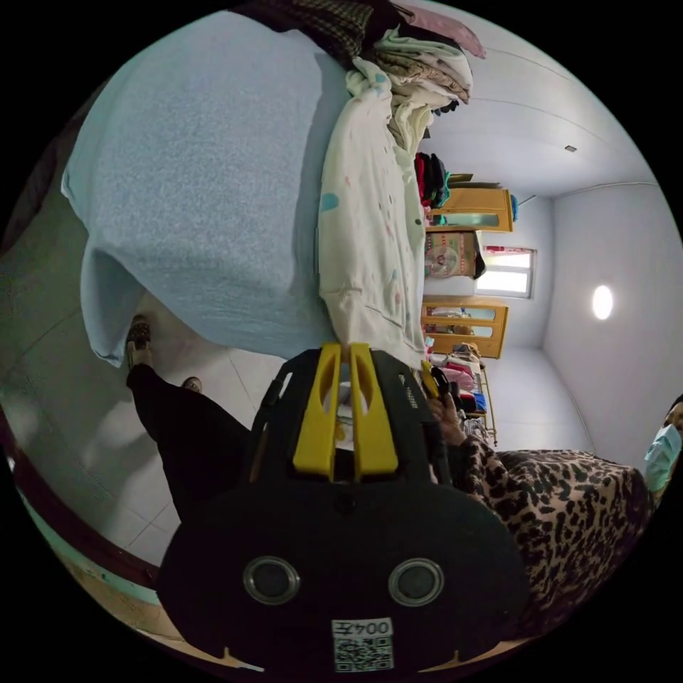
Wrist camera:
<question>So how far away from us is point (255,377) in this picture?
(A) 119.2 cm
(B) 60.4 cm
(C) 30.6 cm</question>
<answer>(A)</answer>
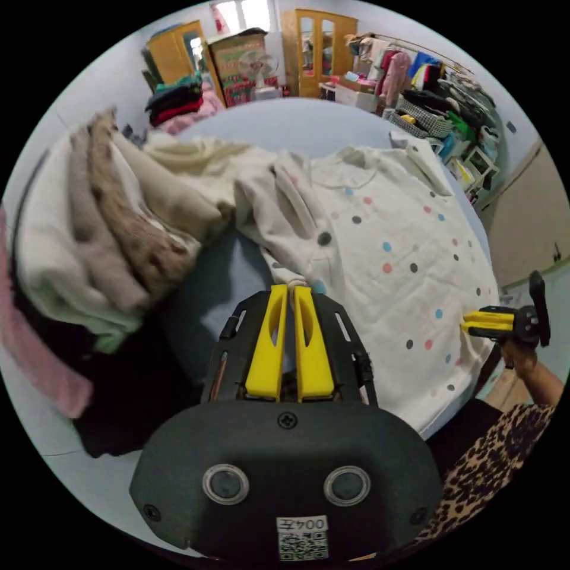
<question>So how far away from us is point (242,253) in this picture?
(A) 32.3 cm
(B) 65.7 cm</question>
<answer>(A)</answer>
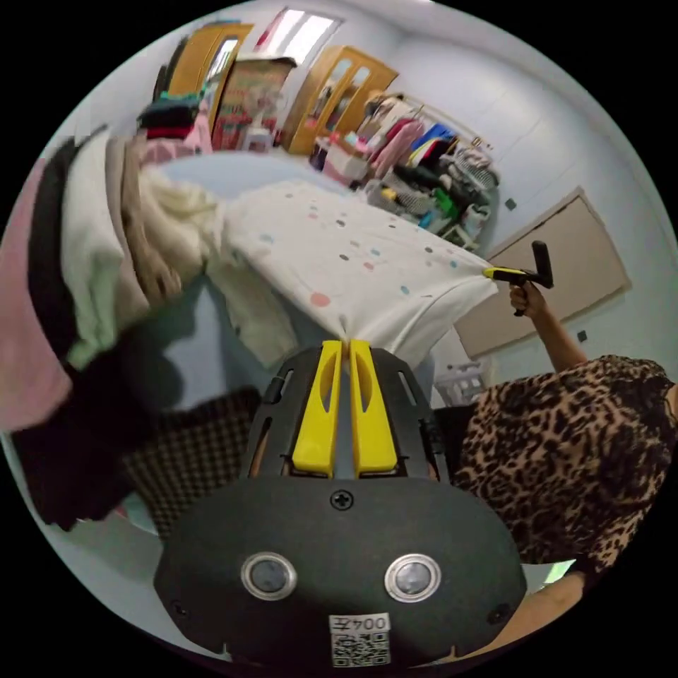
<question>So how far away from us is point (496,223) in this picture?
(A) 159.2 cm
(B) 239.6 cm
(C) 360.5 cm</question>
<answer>(A)</answer>
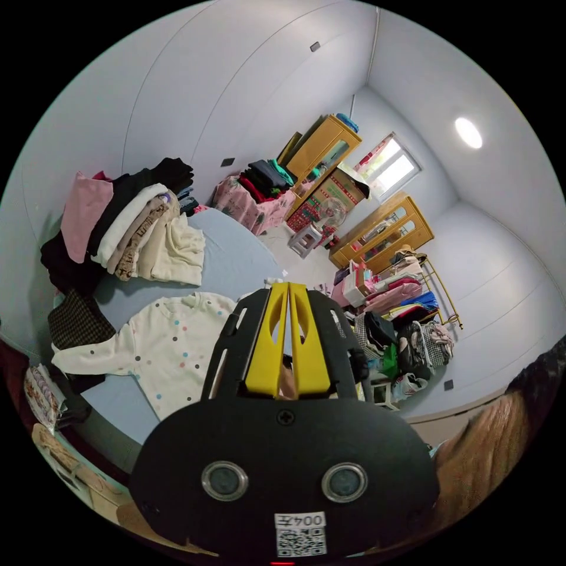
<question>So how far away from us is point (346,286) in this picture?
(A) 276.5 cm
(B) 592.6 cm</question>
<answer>(A)</answer>
